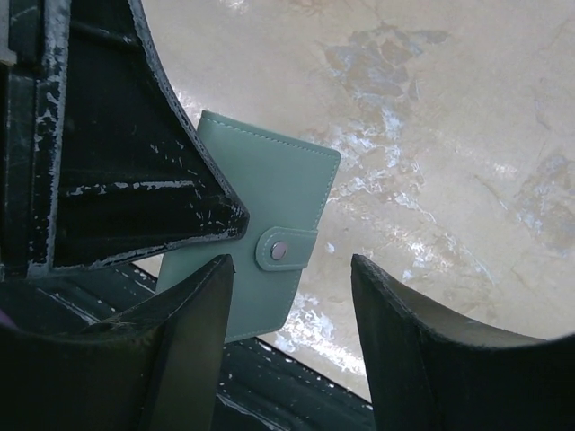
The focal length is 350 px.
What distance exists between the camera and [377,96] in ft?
1.079

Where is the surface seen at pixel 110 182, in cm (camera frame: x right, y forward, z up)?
(-5.2, 9.9, 1.1)

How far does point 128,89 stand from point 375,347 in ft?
0.347

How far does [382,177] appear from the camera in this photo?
1.084 ft

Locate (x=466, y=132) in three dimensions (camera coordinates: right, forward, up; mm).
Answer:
(161, 329, 83)

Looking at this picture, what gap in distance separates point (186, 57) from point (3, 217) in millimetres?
297

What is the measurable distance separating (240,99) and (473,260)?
267mm

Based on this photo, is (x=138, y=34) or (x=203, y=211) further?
(x=203, y=211)

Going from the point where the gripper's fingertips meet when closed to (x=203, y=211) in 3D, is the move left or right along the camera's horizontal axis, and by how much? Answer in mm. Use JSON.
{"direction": "left", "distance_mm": 32}

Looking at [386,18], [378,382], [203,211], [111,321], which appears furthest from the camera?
[386,18]

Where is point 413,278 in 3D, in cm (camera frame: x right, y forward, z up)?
(11.2, 33.2, -5.5)

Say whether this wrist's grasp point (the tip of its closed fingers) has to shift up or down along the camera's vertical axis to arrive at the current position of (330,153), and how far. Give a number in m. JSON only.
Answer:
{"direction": "up", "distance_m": 0.051}

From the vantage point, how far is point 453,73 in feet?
1.077

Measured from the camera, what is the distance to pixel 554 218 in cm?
33.0

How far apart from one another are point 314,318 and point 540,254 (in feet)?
0.729

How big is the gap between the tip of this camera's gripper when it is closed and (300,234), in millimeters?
30

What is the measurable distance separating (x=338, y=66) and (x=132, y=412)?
1.073ft

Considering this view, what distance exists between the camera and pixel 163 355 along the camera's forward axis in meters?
0.073

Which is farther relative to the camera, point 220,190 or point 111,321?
point 220,190

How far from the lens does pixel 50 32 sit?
7.2 cm

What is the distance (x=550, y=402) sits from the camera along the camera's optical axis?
0.040m

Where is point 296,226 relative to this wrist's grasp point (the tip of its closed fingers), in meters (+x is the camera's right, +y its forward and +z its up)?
(0.003, 0.028, 0.015)

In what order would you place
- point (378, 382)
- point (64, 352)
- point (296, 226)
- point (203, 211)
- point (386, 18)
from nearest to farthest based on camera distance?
point (64, 352) → point (378, 382) → point (203, 211) → point (296, 226) → point (386, 18)

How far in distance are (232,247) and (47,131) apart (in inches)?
3.49

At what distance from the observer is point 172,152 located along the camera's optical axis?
4.55 inches

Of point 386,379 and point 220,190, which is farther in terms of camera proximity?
point 220,190

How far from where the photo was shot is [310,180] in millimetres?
172
